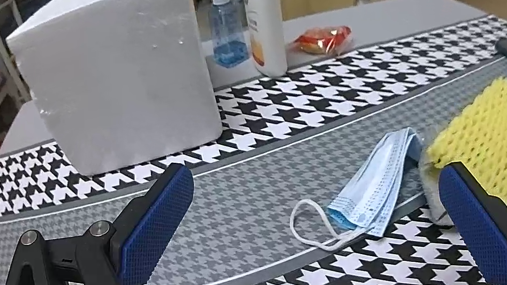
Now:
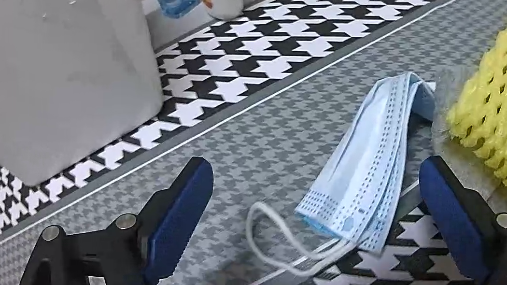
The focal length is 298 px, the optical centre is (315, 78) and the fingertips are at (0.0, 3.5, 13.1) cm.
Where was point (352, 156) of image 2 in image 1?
[367, 178]
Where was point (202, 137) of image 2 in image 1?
[255, 159]
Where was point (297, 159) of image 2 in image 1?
[327, 179]
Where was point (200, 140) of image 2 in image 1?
[254, 161]
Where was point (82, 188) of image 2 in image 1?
[142, 184]
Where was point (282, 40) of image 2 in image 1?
[318, 99]
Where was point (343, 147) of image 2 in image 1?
[361, 172]
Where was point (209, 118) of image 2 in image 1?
[261, 147]
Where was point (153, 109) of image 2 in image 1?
[213, 135]
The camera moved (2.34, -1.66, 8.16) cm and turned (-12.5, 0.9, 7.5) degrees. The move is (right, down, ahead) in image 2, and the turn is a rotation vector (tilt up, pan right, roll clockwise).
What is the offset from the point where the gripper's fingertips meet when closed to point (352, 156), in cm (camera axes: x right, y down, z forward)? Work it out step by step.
In image 1: (367, 178)
Lens distortion: too large to triangulate
Estimated depth ≈ 13.7 cm
Right of the camera ≈ 1.8 cm
Down from the camera ≈ 3.7 cm
Offset = (right, down, depth) − fingertips = (1.8, 3.7, 13.7) − (0.0, 3.5, 13.1) = (1.8, 0.2, 0.6) cm
If I closed now, would that point be between the fingertips? maybe
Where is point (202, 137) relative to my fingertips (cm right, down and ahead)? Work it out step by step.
In image 1: (255, 159)
Lens distortion: too large to triangulate
Estimated depth ≈ 18.4 cm
Right of the camera ≈ -7.5 cm
Down from the camera ≈ 3.9 cm
Offset = (right, down, depth) − fingertips = (-7.5, 3.9, 18.4) − (0.0, 3.5, 13.1) = (-7.5, 0.4, 5.3) cm
If I closed now, would that point be between the fingertips? no
